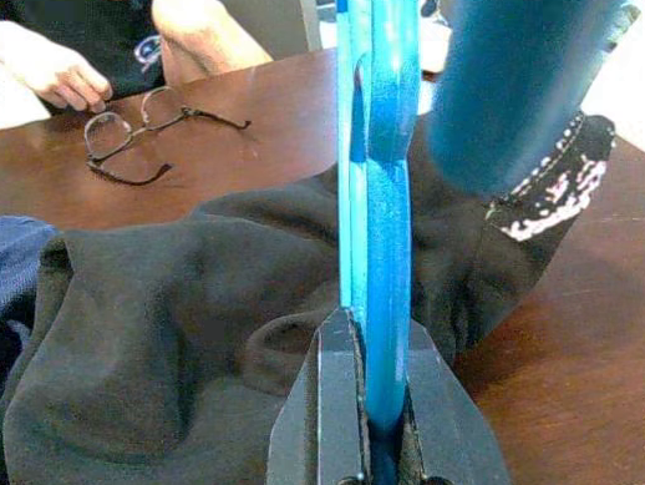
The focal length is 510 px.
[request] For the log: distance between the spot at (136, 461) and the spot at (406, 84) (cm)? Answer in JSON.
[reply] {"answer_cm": 16.2}
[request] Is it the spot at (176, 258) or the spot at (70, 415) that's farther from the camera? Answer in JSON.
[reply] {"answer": "spot at (176, 258)"}
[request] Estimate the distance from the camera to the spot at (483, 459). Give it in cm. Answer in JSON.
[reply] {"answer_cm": 6.7}
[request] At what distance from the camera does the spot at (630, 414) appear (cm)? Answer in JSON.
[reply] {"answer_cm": 22.6}
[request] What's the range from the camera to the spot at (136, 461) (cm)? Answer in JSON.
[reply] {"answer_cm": 17.0}
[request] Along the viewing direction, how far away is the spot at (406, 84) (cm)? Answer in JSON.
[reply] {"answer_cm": 6.2}
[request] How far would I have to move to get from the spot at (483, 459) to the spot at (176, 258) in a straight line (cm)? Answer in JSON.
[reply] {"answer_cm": 16.5}
